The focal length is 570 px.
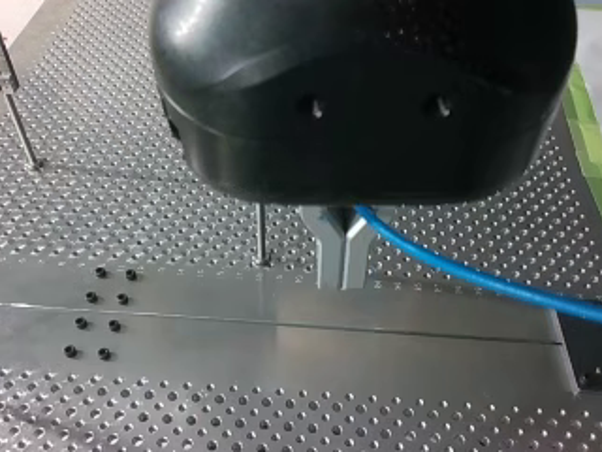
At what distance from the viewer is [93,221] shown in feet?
2.035

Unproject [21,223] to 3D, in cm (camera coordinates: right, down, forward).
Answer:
(-30.0, -0.3, 61.6)

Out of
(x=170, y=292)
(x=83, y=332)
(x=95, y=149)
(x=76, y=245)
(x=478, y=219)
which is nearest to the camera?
(x=83, y=332)

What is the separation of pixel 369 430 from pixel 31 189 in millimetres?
458

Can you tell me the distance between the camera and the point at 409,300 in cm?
56.0

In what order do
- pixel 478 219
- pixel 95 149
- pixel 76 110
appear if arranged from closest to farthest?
pixel 478 219 → pixel 95 149 → pixel 76 110

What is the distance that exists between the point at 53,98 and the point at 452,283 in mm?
568

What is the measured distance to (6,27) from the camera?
0.922m

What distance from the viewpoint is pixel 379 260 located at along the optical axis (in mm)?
594

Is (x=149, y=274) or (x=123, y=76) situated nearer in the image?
(x=149, y=274)

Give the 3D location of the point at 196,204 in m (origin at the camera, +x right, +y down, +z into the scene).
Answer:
(-0.118, -0.024, 0.643)

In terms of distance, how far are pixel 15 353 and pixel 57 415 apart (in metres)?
0.078

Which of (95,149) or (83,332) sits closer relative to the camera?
(83,332)

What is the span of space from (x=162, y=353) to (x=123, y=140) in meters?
0.316

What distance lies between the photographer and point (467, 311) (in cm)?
55.3

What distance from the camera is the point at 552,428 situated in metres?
0.473

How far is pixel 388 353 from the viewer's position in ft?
1.703

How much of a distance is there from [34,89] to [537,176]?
0.664 m

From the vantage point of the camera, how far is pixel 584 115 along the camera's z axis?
780mm

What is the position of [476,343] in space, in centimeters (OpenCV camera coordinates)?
(16.3, 10.9, 52.8)

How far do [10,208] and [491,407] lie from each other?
0.533 meters

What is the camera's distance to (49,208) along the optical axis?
2.073ft

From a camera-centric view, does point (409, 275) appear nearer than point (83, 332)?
No
